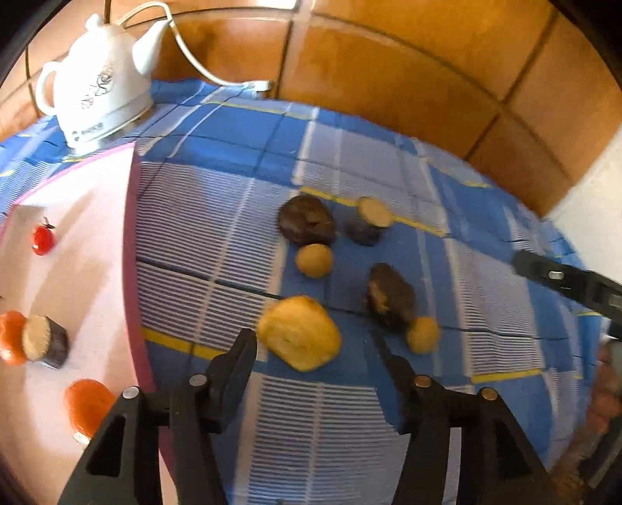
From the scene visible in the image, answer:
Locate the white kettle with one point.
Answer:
(97, 97)

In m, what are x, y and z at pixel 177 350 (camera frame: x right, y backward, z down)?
(-0.078, -0.120, 0.047)

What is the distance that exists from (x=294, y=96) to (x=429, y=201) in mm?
280

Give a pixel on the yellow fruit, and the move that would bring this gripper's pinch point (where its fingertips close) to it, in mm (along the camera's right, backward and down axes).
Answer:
[299,332], offset (-5, 8, -3)

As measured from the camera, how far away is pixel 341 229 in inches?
7.84

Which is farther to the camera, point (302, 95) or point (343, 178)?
point (302, 95)

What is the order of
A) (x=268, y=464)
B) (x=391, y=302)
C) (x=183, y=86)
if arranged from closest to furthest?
(x=268, y=464) → (x=391, y=302) → (x=183, y=86)

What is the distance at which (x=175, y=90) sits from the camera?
275mm

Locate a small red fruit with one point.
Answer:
(42, 240)

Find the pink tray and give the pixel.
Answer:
(89, 248)

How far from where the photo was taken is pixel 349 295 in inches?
6.69

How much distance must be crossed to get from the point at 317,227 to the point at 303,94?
0.306m

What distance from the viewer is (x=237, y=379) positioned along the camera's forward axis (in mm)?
80

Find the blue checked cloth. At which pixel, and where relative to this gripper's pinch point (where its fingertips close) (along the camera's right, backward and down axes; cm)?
(217,241), offset (-6.6, -3.3, -5.6)

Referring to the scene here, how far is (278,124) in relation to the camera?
261 millimetres

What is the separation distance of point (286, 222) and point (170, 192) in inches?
4.28

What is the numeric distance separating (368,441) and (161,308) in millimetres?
156

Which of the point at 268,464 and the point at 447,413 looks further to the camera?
the point at 268,464

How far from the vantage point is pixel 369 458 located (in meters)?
0.113

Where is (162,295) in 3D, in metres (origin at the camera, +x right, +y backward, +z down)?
(-0.095, -0.133, 0.016)

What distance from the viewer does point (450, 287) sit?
0.200 metres

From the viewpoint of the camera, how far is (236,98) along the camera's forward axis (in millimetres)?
284
